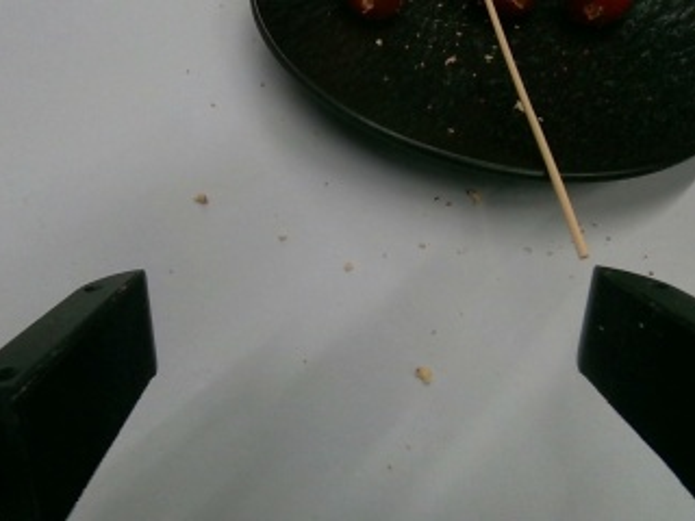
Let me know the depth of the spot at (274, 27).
18.0 centimeters
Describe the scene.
A dark plate sits at the top right of a white surface, holding some round red items and a thin wooden stick that extends past its rim. Small crumbs are scattered over the plate and the surface. Two black gripper fingers reach in from the left and right edges.
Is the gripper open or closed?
The gripper is open, with its two fingers wide apart.
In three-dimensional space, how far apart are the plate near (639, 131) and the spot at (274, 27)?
14.1 centimeters
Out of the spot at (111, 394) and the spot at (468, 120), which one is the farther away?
the spot at (468, 120)
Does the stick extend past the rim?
Yes, one end does.
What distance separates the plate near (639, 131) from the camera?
17.8 centimeters
